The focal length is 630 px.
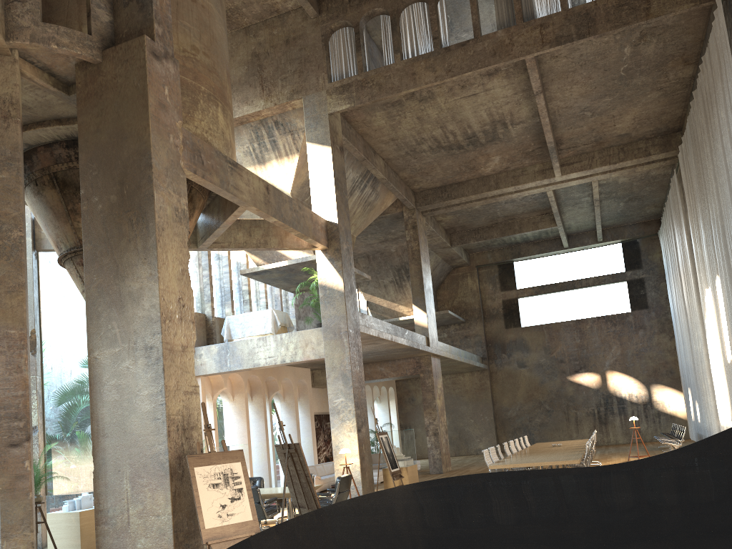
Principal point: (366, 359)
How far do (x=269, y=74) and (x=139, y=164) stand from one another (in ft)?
28.9

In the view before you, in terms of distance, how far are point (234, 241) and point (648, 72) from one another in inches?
413

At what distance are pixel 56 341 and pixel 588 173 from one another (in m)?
45.4

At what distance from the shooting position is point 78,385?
51.2m

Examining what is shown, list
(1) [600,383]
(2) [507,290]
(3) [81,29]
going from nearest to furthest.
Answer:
1. (3) [81,29]
2. (1) [600,383]
3. (2) [507,290]

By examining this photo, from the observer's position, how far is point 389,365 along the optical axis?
21.0 meters

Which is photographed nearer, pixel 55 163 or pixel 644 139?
pixel 55 163

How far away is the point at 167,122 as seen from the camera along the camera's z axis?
24.9ft

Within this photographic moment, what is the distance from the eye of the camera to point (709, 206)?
1460 cm

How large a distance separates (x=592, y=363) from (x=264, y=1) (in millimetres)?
19915

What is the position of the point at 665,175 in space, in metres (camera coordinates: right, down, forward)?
(10.33, -6.35, 21.69)

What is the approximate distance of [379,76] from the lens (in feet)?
45.3

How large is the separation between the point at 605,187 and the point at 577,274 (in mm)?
34306

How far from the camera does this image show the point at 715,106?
12.4m

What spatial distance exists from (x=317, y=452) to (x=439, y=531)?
2036 cm

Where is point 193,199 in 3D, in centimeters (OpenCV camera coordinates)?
(-296, -274, 1078)

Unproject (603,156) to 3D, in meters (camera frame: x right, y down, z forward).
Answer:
(7.17, -6.11, 18.96)

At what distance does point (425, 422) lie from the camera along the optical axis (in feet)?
67.0

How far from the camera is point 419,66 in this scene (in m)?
13.5

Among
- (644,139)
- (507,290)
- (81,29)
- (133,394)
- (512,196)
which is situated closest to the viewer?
(133,394)

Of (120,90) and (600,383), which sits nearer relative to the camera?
(120,90)

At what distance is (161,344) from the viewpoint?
699cm

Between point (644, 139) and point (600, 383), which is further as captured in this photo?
point (600, 383)
